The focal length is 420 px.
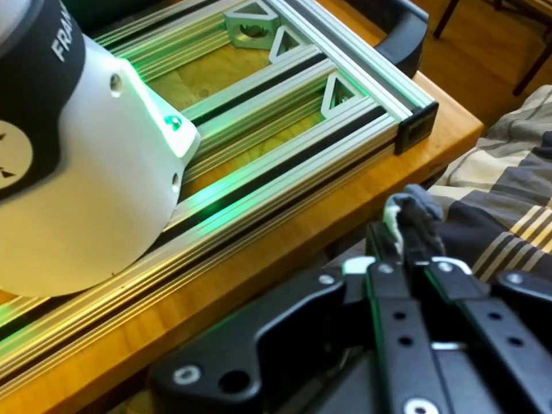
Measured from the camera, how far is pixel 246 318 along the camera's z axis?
0.104 metres

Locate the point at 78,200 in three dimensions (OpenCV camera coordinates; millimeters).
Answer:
(-99, -3, 223)

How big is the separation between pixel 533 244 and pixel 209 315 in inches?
11.56

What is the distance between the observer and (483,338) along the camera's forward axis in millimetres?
86

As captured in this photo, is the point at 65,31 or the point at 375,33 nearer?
the point at 65,31

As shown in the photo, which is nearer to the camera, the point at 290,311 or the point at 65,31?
the point at 290,311

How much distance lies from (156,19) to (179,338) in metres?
0.288

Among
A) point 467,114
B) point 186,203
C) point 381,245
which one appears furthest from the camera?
point 467,114

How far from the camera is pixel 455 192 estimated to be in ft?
1.445

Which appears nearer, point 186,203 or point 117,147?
point 117,147

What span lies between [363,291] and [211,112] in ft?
0.803

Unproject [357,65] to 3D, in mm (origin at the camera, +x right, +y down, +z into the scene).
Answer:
(66, -115, 337)

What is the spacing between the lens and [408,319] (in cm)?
9.4

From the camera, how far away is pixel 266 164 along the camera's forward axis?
300 millimetres

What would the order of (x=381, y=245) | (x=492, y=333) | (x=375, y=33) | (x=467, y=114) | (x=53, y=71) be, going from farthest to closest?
(x=375, y=33)
(x=467, y=114)
(x=53, y=71)
(x=381, y=245)
(x=492, y=333)

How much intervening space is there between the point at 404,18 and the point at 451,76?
1105 mm

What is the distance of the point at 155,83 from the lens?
16.09 inches

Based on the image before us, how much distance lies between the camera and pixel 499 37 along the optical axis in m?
1.398

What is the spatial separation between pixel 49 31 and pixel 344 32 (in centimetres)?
24.4

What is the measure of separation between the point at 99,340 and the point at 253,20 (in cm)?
29.3

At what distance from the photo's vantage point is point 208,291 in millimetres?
292

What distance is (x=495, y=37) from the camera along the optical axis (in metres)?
1.403

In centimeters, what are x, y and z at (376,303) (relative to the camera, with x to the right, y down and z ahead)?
(2.5, 2.4, 10.2)
